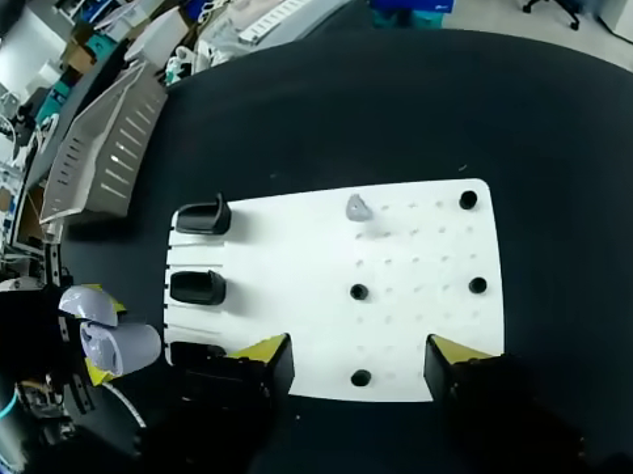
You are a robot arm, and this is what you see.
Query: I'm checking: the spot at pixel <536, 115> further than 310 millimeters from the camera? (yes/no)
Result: no
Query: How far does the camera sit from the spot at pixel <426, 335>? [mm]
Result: 165 millimeters
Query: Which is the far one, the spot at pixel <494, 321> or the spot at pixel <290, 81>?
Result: the spot at pixel <290, 81>
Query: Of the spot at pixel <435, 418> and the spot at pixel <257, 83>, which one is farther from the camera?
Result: the spot at pixel <257, 83>
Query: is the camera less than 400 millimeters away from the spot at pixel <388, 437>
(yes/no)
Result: yes
